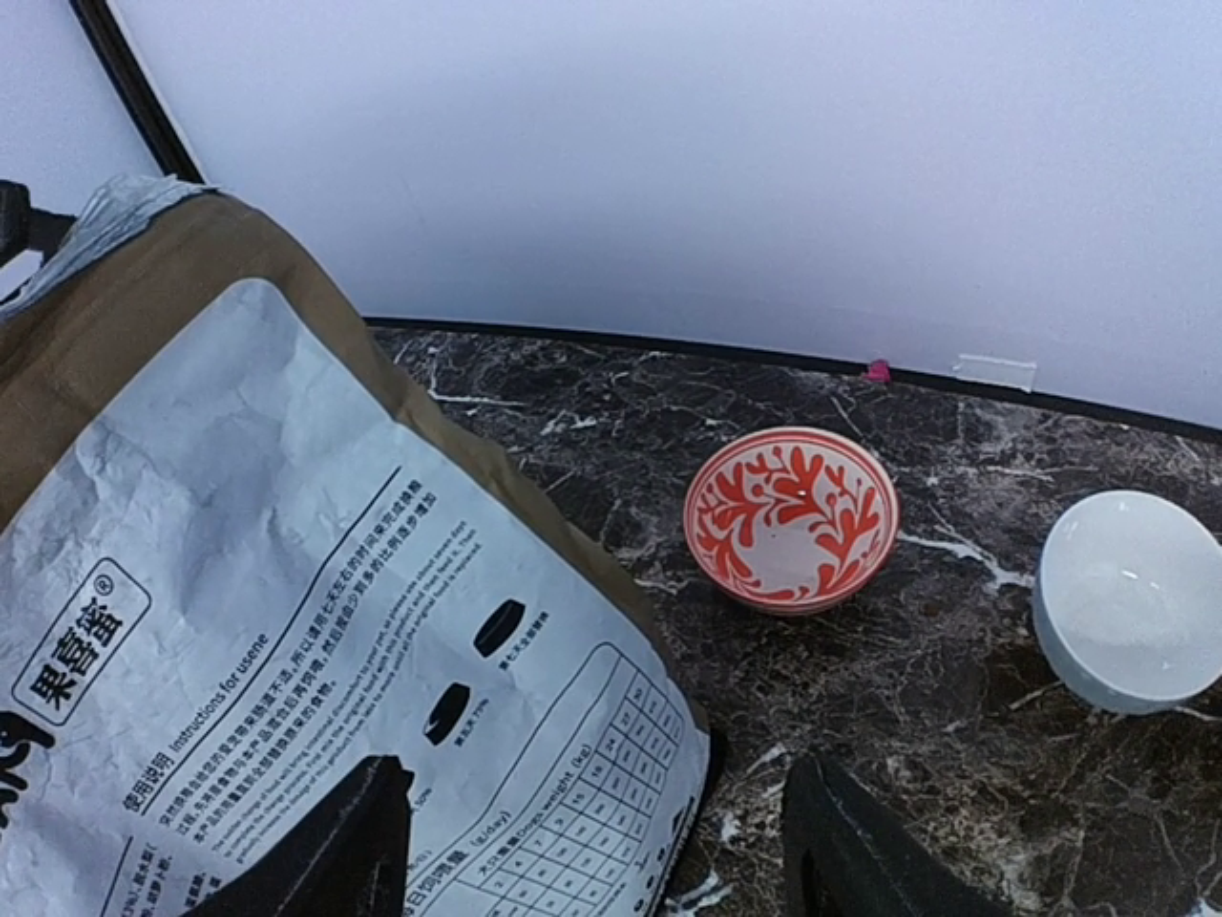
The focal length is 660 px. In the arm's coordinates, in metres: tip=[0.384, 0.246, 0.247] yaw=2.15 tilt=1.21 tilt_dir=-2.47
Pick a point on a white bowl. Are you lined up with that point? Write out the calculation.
White bowl: at (1127, 602)
Going straight down, the gripper lands at: (712, 898)
Error right in the image ≈ 0.244 m
Error up in the image ≈ 0.100 m
Image right, in the arm's axes = (cos(yaw), sin(yaw)) = (cos(2.15), sin(2.15)) = (-0.547, 0.837)
Image up, in the arm's axes = (-sin(yaw), cos(yaw)) = (-0.837, -0.547)
Move = error right × image right + error up × image up = 0.244 × (-0.547, 0.837) + 0.100 × (-0.837, -0.547) = (-0.217, 0.150) m
New position = tip + move = (0.384, 0.246) + (-0.217, 0.150) = (0.167, 0.396) m
Distance to move = √((-0.217)² + 0.150²) = 0.264 m
Lined up (within 0.02 m)? 0.264 ≥ 0.02, so no
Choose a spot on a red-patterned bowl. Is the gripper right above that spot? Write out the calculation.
Red-patterned bowl: at (791, 514)
Going straight down, the gripper lands at: (712, 898)
Error right in the image ≈ 0.067 m
Error up in the image ≈ 0.207 m
Image right, in the arm's axes = (cos(yaw), sin(yaw)) = (cos(2.15), sin(2.15)) = (-0.547, 0.837)
Image up, in the arm's axes = (-sin(yaw), cos(yaw)) = (-0.837, -0.547)
Move = error right × image right + error up × image up = 0.067 × (-0.547, 0.837) + 0.207 × (-0.837, -0.547) = (-0.210, -0.057) m
New position = tip + move = (0.384, 0.246) + (-0.210, -0.057) = (0.174, 0.189) m
Distance to move = √((-0.210)² + (-0.057)²) = 0.218 m
Lined up (within 0.02 m)? 0.218 ≥ 0.02, so no
